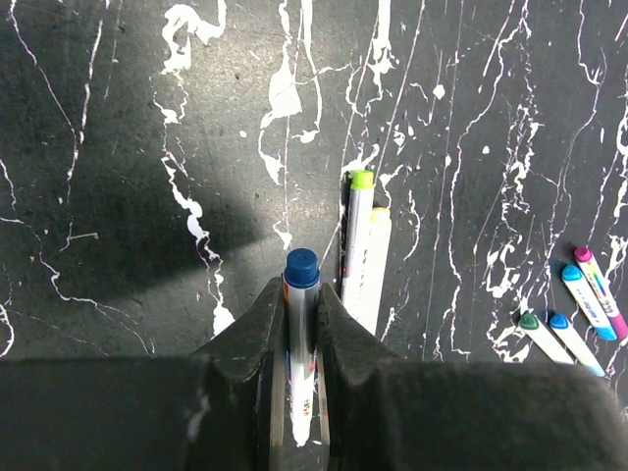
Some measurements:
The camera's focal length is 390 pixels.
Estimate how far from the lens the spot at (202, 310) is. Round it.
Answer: ~18 cm
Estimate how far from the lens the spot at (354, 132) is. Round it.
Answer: ~17 cm
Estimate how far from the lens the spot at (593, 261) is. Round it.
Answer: ~28 cm
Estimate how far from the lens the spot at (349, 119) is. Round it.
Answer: ~17 cm
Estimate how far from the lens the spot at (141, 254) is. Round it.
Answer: ~15 cm
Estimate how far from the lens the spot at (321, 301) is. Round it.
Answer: ~11 cm
